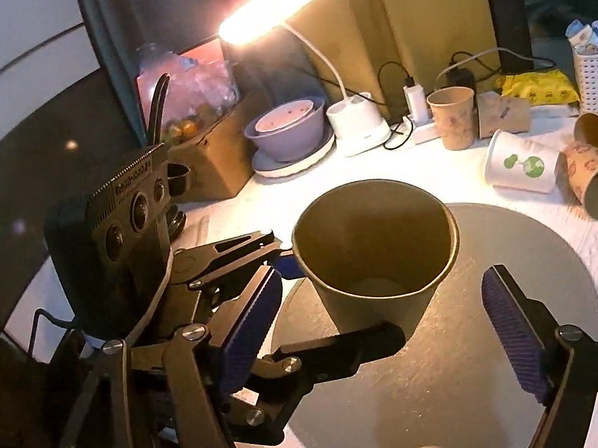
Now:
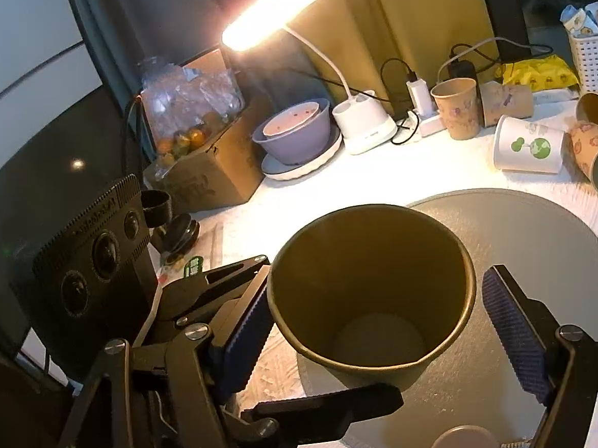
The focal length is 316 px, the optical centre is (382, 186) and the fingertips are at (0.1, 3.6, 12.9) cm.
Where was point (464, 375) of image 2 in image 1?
[436, 395]
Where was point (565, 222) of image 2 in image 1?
[553, 244]
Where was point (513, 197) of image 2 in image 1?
[502, 215]
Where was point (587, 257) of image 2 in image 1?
[573, 282]
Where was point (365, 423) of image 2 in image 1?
[333, 434]
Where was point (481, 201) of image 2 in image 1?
[470, 215]
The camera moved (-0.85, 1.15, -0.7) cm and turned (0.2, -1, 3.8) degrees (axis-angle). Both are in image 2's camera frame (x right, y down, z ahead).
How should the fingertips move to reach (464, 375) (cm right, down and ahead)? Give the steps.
Same point in image 1: (436, 395)
Lens distortion: too large to triangulate
Depth ≈ 20.8 cm
Right of the camera ≈ 6.4 cm
Down from the camera ≈ 14.8 cm
From the fingertips = (right, down, depth) - fingertips = (6.4, 14.8, 20.8) - (0.1, 3.6, 12.9) = (6.3, 11.2, 7.9) cm
Between the fingers? no
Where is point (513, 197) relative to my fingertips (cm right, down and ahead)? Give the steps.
Same point in image 1: (502, 215)
Lens distortion: small
Without the rotation = (502, 215) rotated by (-0.2, 1, -3.8) degrees = (510, 208)
Parallax in y = 208 - 197 = 11 px
Pixels from centre = 208 - 186 = 22 px
Depth = (focal length × move down - pixels from centre × move ahead) / parallax = (316 × 1.15 - 22 × (-0.7)) / 11 = (363.4 - (-15.4)) / 11 = 378.8 / 11 = 34.4 cm
Right of the camera ≈ 15.2 cm
Down from the camera ≈ 1.3 cm
From the fingertips = (right, down, depth) - fingertips = (15.2, 1.3, 34.4) - (0.1, 3.6, 12.9) = (15.1, -2.3, 21.5) cm
Between the fingers? no
